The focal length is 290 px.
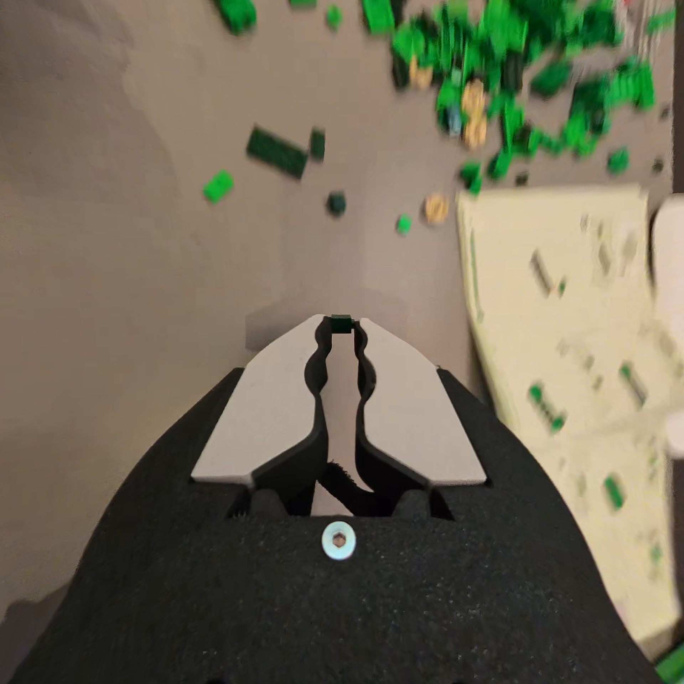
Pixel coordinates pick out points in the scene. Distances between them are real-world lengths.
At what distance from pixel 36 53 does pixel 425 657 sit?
0.832 feet

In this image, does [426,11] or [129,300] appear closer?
[129,300]

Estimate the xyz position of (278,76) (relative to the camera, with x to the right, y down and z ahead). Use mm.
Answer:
(-36, -151, 163)

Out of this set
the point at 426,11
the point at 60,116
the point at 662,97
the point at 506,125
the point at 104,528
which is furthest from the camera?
the point at 662,97

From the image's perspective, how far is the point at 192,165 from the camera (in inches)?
6.02

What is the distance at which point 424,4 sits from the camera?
0.604 feet

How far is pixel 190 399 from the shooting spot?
0.157m

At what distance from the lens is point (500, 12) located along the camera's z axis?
0.635ft

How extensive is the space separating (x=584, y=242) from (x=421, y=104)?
0.162m

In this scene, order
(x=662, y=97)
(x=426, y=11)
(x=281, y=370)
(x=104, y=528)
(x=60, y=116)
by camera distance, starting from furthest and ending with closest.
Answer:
(x=662, y=97) > (x=426, y=11) > (x=60, y=116) > (x=281, y=370) > (x=104, y=528)

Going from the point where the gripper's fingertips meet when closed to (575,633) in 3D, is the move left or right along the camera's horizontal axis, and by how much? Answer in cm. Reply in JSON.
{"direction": "right", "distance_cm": 3.2}

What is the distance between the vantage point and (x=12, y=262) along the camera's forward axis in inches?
5.30

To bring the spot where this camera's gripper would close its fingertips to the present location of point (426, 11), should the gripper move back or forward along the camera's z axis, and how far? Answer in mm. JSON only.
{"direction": "forward", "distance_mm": 30}

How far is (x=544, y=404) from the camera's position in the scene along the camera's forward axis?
19.1 centimetres

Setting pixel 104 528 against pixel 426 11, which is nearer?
pixel 104 528

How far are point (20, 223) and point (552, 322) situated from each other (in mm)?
318

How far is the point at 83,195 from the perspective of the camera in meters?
0.141

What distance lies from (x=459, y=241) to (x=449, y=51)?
11.9 cm

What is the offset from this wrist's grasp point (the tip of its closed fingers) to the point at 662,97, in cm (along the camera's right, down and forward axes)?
(27.0, -19.7, 9.9)

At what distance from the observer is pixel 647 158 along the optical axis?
24.0cm

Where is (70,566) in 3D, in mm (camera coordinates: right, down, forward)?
(-137, 113, 144)

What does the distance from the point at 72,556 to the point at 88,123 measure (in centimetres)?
21.5

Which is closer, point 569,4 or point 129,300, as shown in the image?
point 129,300

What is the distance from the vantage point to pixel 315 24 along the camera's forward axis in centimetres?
16.7

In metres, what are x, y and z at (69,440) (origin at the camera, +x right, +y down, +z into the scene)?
(-0.135, 0.049, 0.142)

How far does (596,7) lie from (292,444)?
361mm

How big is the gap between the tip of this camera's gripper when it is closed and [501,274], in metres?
0.134
